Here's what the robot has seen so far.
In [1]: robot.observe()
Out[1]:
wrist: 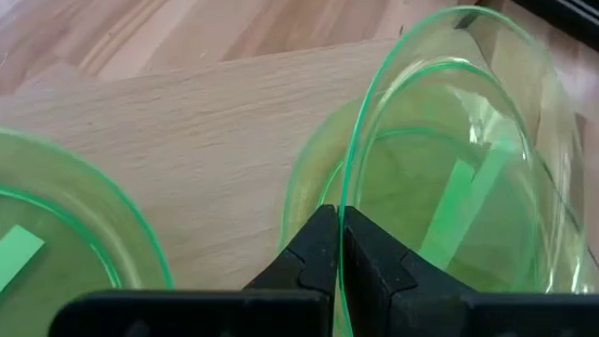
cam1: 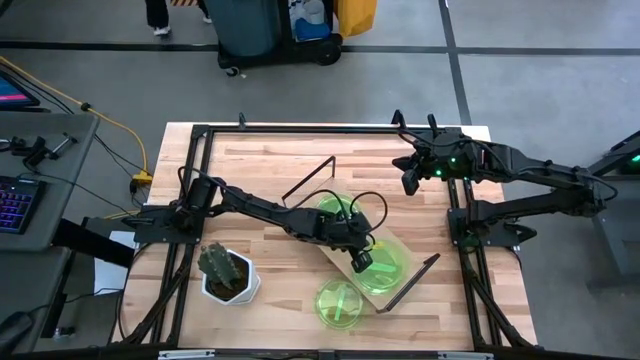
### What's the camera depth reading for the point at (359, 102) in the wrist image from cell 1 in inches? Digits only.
7.6

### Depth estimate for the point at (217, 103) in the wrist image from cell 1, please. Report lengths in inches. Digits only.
6.8

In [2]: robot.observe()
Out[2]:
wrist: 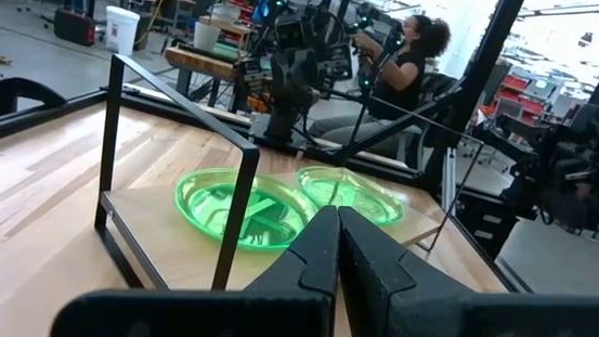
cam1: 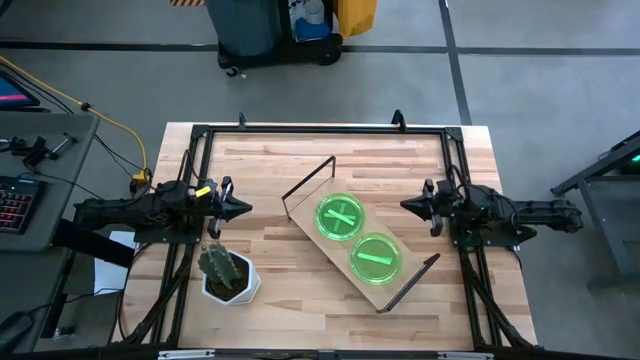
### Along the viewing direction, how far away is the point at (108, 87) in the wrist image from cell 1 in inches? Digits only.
6.4

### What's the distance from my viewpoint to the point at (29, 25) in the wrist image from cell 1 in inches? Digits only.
8.0

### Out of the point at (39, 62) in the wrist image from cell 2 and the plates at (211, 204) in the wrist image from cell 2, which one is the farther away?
point at (39, 62) in the wrist image from cell 2

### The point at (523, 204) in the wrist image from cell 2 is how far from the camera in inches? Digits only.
32.3

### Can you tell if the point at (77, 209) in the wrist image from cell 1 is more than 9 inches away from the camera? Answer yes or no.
no

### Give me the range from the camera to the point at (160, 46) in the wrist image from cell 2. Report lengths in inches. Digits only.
198.1

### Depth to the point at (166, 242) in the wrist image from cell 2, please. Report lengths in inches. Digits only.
12.5

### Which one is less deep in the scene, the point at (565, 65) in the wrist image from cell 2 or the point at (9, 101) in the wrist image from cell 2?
point at (9, 101) in the wrist image from cell 2

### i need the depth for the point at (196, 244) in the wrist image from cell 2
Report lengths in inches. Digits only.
12.8

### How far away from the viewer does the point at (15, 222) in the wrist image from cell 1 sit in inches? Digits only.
5.3

